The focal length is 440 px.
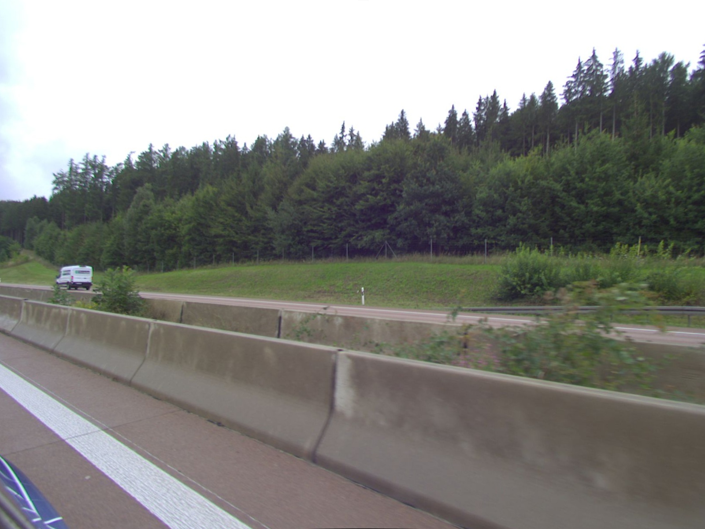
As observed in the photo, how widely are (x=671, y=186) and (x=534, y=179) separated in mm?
10183

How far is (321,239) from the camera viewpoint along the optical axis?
164 ft

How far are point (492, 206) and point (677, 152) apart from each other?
13.3 m

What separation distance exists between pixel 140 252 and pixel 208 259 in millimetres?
21868

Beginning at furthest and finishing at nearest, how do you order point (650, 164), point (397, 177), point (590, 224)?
point (397, 177) > point (650, 164) > point (590, 224)

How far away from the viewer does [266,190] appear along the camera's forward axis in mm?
56176

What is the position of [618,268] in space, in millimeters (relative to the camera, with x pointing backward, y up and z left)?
(-22499, -211, -13850)

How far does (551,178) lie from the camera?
3252cm

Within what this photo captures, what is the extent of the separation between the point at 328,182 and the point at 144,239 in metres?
44.9

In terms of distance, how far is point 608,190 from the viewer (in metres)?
32.3

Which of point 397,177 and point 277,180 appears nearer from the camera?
point 397,177

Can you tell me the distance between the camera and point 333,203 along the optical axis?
155 ft

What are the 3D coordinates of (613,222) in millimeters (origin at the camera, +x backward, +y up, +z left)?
(-31355, 2929, -18962)

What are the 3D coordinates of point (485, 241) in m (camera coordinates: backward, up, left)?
(-36.15, 1.82, -11.05)

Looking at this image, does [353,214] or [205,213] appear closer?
[353,214]

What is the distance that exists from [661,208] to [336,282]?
24.4m

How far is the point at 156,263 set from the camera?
75.5m

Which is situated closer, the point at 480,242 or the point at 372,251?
the point at 480,242

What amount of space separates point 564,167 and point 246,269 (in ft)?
115

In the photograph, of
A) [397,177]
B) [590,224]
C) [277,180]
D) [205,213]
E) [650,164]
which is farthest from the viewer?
[205,213]

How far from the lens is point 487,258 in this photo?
3306cm

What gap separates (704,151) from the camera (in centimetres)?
2821

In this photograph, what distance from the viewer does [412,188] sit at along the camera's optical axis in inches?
1519
